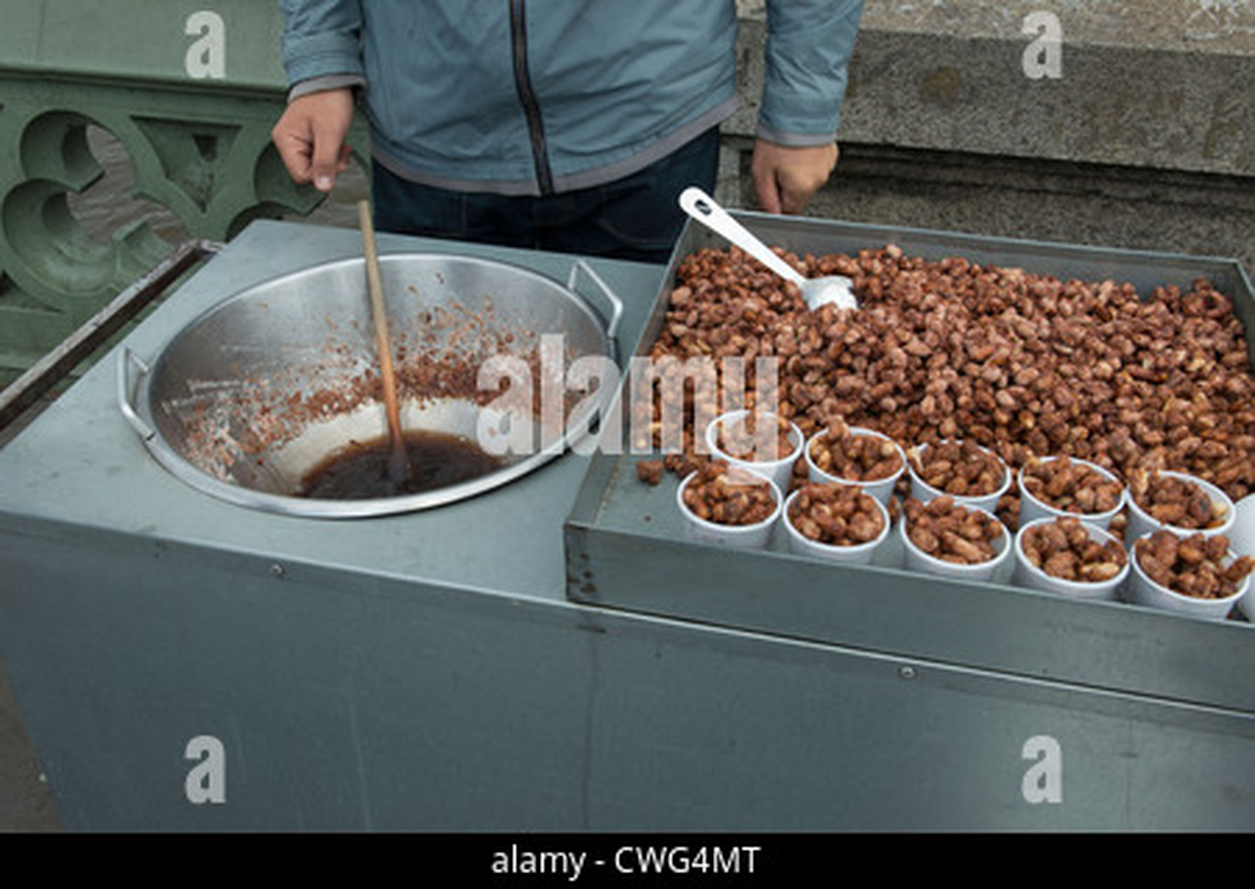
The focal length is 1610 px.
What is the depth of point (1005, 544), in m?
1.258
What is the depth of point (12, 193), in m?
2.440
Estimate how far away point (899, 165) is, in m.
2.213
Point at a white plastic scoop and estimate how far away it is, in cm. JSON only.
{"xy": [765, 254], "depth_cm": 158.7}
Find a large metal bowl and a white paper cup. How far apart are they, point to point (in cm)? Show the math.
Large metal bowl: at (330, 377), depth ≈ 170.2 cm
White paper cup: at (1061, 583), depth ≈ 121.8 cm
Gap in the image plane ≈ 66.7 cm
Depth gap = 170.2 − 121.8 = 48.4 cm
Total distance = √(gap in the image plane² + depth gap²) = √(66.7² + 48.4²) = 82.4 cm
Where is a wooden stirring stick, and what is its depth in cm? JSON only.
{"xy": [386, 352], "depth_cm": 155.2}
